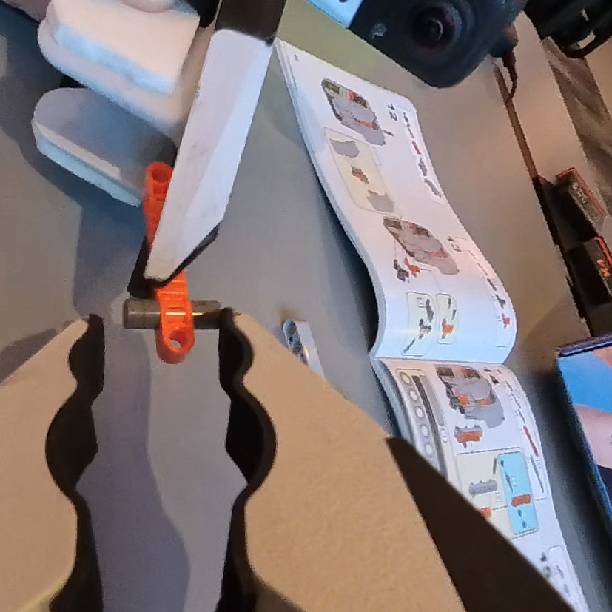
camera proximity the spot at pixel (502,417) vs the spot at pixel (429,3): The spot at pixel (429,3).
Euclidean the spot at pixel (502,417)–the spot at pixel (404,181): 5.6 inches.
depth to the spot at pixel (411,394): 10.9 inches.
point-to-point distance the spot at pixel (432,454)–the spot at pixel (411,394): 1.1 inches.
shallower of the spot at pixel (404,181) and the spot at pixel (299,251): The spot at pixel (299,251).
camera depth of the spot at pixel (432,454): 10.7 inches.
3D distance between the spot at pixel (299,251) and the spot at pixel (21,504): 8.3 inches.
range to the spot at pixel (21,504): 2.9 inches.
